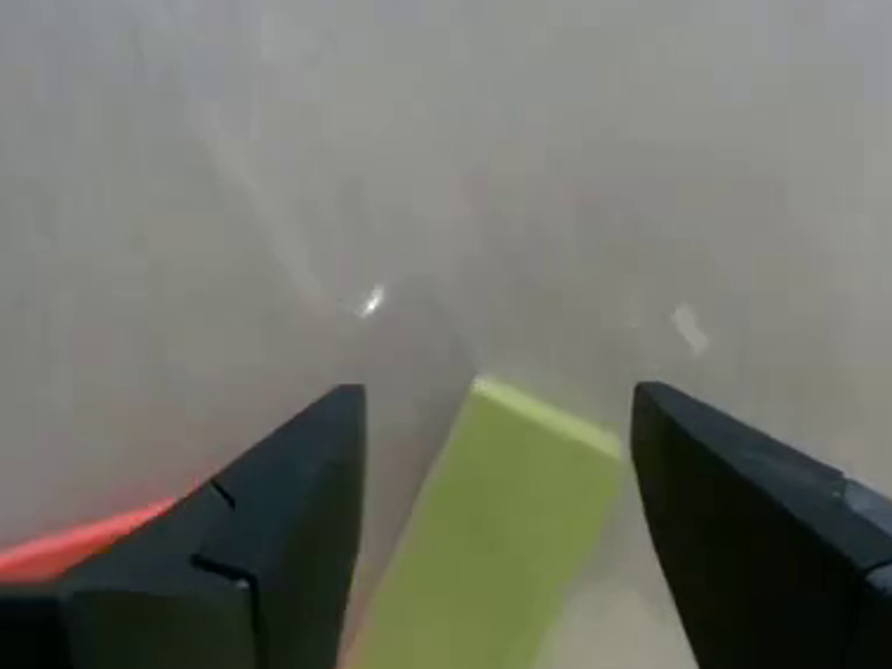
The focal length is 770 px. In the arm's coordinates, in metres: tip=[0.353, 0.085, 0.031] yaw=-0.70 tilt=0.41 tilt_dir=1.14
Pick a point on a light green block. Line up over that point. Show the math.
Light green block: at (495, 547)
Where the gripper would land: (522, 401)
Error right in the picture ~ -0.004 m
Error up in the picture ~ -0.027 m
Picture right, in the arm's axes = (cos(yaw), sin(yaw)) = (cos(-0.70), sin(-0.70)) = (0.765, -0.644)
Picture up, in the arm's axes = (-sin(yaw), cos(yaw)) = (0.644, 0.765)
Move = error right * picture right + error up * picture up = -0.004 * (0.765, -0.644) + (-0.027) * (0.644, 0.765) = (-0.020, -0.018) m
Goal = tip + move = (0.353, 0.085) + (-0.020, -0.018) = (0.333, 0.067) m
Length of the move = sqrt((-0.020)**2 + (-0.018)**2) = 0.027 m
Lined up before moving (within 0.02 m)? 0.027 >= 0.02, so no
